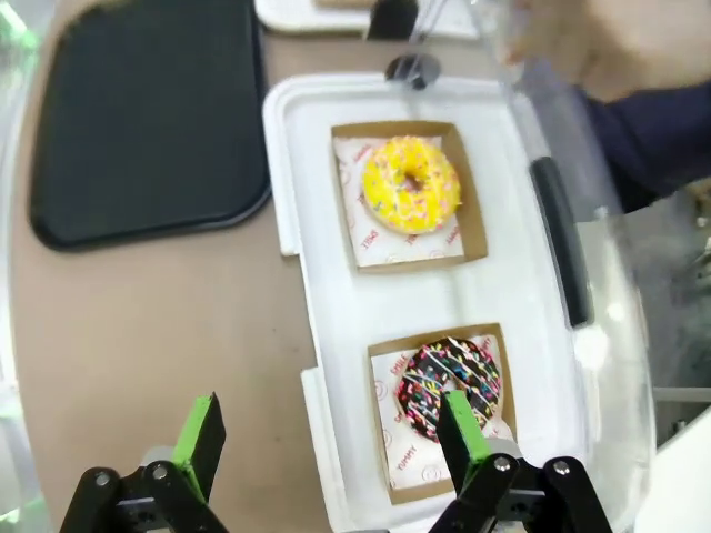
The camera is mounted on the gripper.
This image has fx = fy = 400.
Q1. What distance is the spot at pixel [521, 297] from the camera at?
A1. 0.335 m.

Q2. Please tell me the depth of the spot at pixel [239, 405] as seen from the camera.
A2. 0.319 m.

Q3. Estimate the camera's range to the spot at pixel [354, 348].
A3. 0.328 m.

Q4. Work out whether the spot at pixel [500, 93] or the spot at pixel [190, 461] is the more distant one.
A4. The spot at pixel [500, 93].

